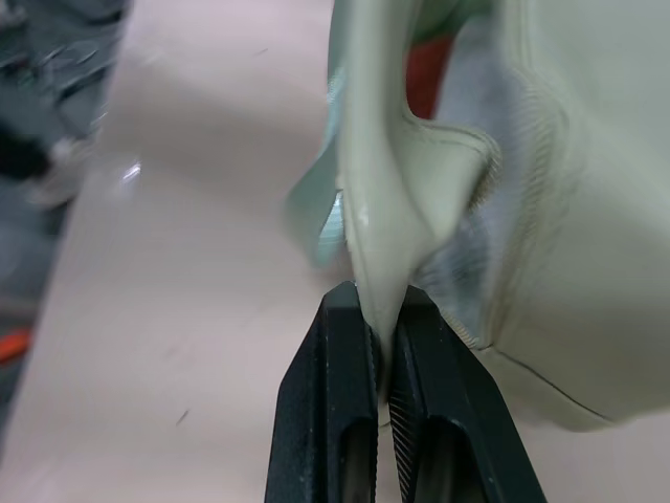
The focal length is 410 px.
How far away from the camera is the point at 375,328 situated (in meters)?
0.072

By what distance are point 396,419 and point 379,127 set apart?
0.053 meters

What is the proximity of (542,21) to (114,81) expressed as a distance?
0.870 feet

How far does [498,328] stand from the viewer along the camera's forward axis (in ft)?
0.341

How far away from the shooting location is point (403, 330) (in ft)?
0.228

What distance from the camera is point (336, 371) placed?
0.063 m

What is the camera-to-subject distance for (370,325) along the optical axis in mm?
72

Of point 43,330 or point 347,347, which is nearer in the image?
point 347,347

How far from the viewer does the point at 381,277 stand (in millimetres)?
72

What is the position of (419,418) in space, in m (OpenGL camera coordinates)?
(0.013, -0.025, -0.061)

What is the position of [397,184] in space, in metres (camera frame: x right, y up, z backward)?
(0.012, 0.012, -0.077)

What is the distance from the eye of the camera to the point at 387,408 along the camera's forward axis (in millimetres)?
76

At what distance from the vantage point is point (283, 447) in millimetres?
59

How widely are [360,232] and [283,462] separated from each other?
0.038 meters

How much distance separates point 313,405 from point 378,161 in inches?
1.71

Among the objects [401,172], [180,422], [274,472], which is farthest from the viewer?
[180,422]

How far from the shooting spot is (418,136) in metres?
0.088

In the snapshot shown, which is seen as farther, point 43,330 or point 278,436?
point 43,330

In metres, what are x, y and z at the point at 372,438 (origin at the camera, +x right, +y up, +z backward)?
(0.006, -0.028, -0.060)

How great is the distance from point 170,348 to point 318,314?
130mm

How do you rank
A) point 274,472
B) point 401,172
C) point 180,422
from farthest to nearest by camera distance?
point 180,422 → point 401,172 → point 274,472

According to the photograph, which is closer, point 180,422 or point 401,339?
point 401,339

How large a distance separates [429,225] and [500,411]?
3.5 cm
